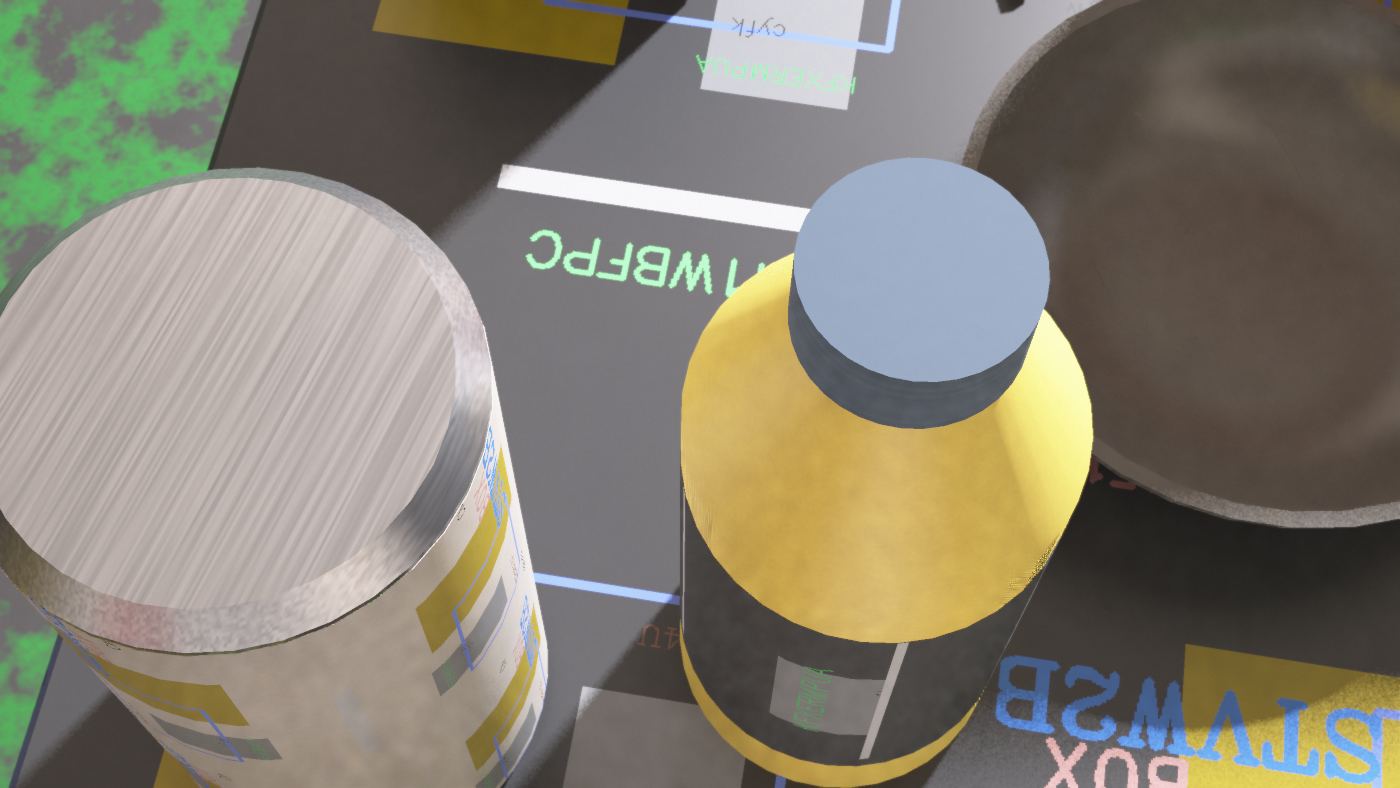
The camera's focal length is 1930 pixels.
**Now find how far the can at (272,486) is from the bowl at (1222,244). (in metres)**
roughly 0.219m

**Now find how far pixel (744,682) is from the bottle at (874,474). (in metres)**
roughly 0.074m

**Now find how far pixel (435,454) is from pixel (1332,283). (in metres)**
roughly 0.215m

